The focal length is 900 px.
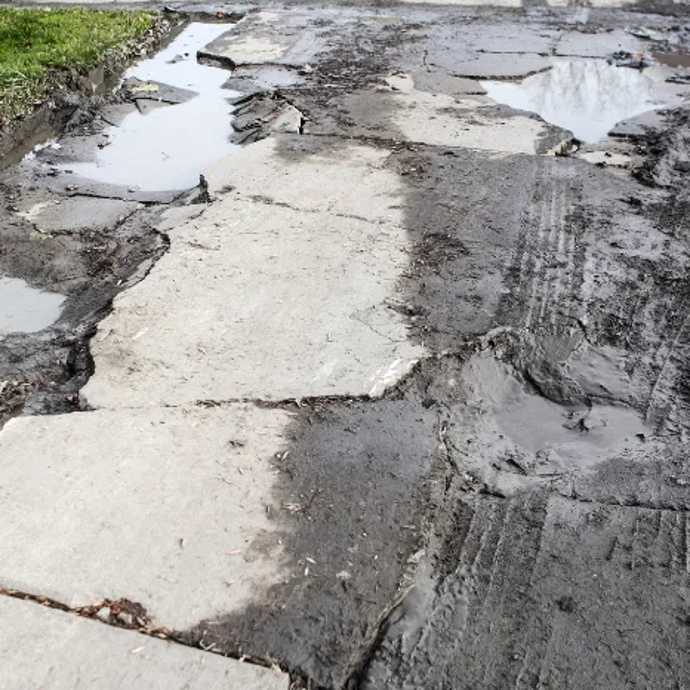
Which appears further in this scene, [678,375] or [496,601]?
[678,375]

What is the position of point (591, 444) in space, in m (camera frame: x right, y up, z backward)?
(0.93, -0.38, -3.38)

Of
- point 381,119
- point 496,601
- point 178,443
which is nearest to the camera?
point 496,601

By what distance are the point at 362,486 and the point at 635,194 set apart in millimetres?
2971

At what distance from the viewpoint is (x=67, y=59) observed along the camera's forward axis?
7.10 metres

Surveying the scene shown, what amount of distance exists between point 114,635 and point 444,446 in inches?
52.4

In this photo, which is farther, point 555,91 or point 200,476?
point 555,91

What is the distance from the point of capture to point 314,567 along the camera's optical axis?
2.71 m

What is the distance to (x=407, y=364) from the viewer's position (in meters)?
3.60

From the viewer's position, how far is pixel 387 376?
3524 mm

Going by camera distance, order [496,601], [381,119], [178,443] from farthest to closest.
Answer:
[381,119] → [178,443] → [496,601]

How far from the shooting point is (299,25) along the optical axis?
27.5 ft

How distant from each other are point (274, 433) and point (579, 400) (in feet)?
4.09

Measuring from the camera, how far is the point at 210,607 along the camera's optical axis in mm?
2573

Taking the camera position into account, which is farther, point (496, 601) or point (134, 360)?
point (134, 360)

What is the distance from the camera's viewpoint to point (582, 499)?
9.97 ft

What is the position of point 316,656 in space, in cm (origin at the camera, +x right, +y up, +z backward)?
(-8, -85, -244)

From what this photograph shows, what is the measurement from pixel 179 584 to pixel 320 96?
15.4 ft

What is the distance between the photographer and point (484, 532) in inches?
113

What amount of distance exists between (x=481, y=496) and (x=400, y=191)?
2.48m

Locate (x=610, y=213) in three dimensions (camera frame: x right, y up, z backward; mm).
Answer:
(1450, 714, -4905)

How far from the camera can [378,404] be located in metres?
3.38

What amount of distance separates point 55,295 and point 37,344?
496 mm
